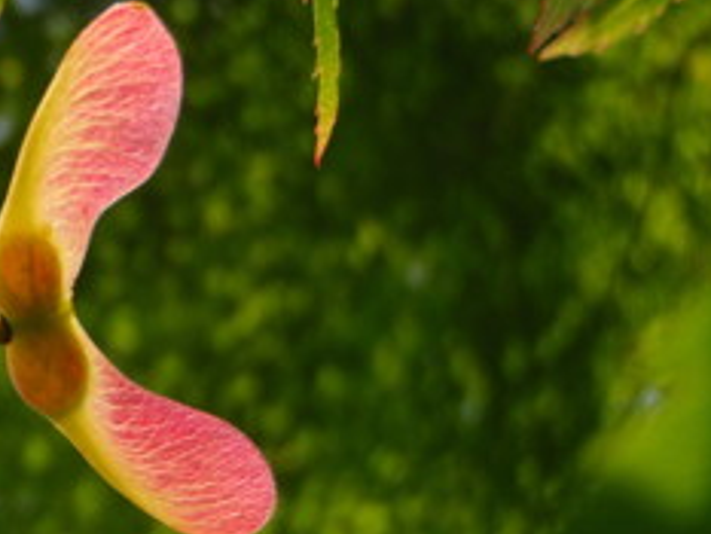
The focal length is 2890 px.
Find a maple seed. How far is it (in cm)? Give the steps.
Pixel: (50, 254)
Opposite edges: (74, 41), (166, 523)
Size in pixels = sqrt((166 - 74)^2 + (523 - 41)^2) = 491 px
Real size: about 2.3 cm
Depth = focal length * real size / size in pixels = 2890 * 2.3 / 491 = 13.5 cm
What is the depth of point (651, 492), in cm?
7.8
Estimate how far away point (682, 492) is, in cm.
7.8
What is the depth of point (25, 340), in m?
0.14
